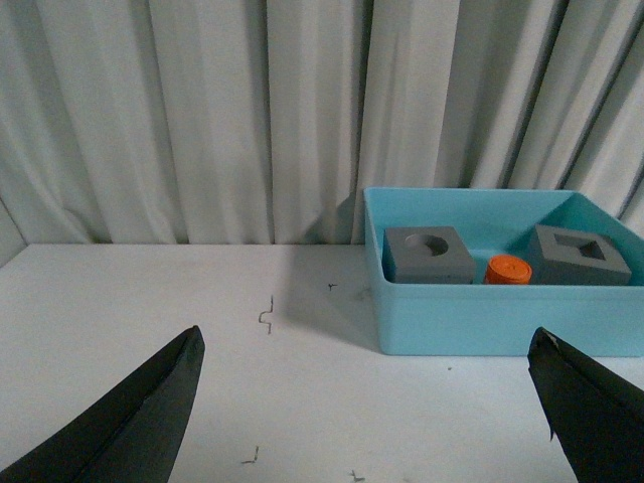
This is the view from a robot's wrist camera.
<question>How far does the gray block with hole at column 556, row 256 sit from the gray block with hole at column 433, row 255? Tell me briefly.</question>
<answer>About 14.4 cm, straight-line.</answer>
